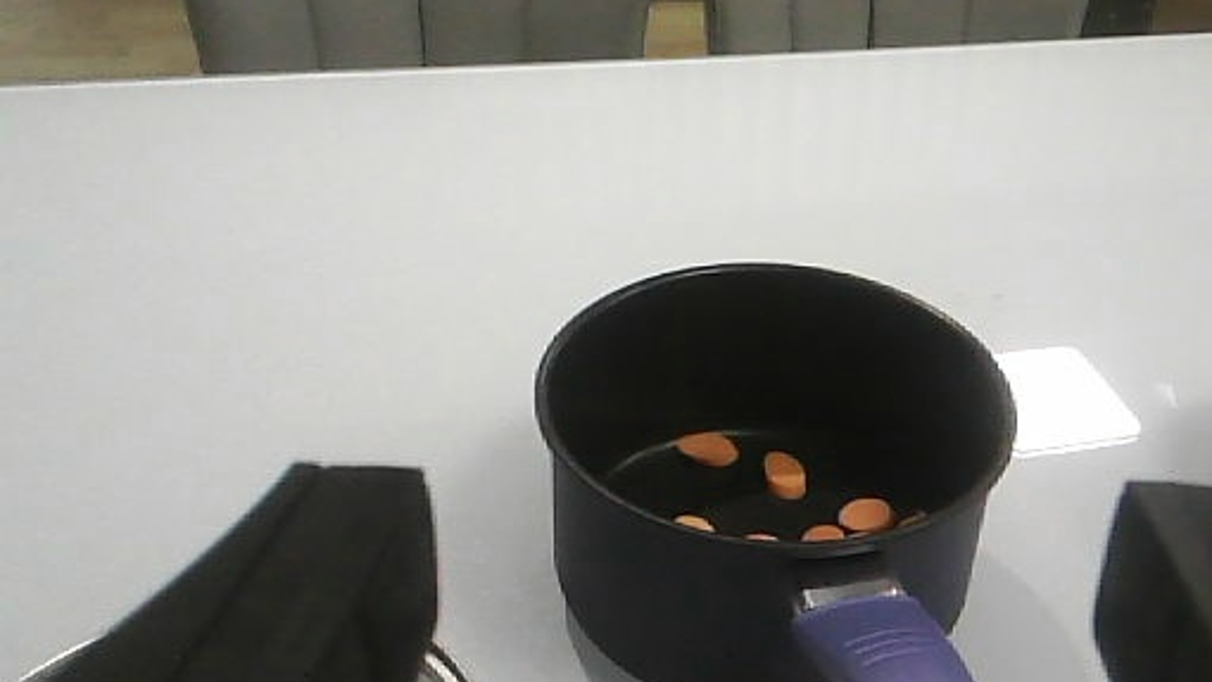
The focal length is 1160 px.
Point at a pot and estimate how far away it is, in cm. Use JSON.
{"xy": [825, 369], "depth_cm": 49.4}
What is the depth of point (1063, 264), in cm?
68.6
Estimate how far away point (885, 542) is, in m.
0.35
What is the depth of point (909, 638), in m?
0.31
